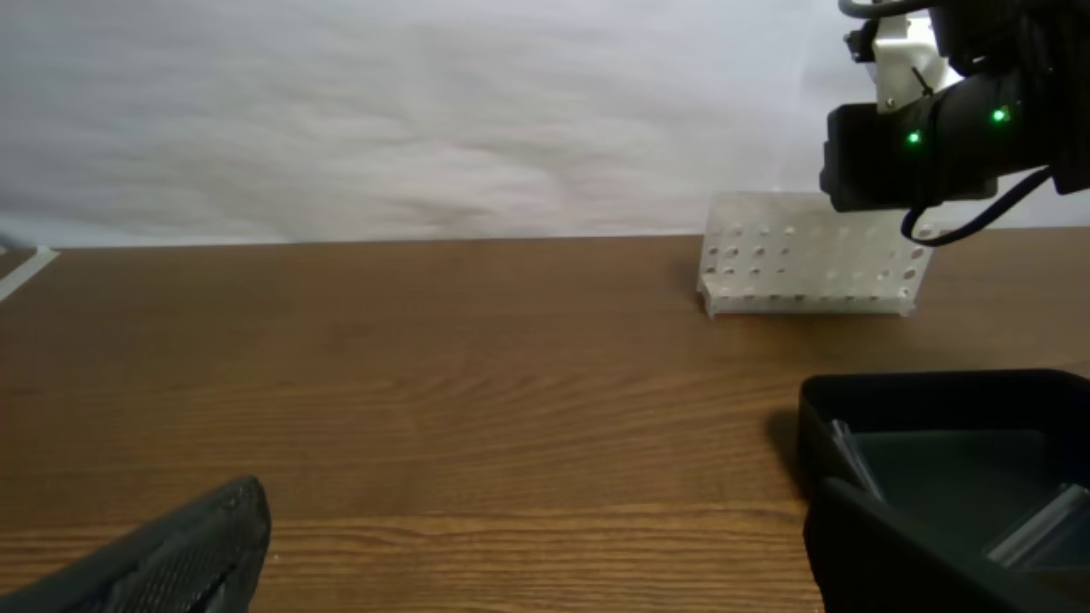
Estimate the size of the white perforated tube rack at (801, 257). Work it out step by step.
Actual span ≈ 18.6 cm
Edges: (702, 254), (930, 252)
Span in the image = √((930 - 702)² + (254 - 252)²) = 228 px
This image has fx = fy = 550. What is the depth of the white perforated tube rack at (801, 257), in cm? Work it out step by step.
Distance = focal length · actual span / span in the image = 550 · 18.6 / 228 = 44.9 cm
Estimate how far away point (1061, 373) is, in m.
0.336
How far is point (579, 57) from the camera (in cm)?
54.3
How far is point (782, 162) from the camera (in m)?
0.602
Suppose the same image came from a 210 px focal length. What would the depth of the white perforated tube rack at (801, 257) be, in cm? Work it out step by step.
Distance = focal length · actual span / span in the image = 210 · 18.6 / 228 = 17.1 cm
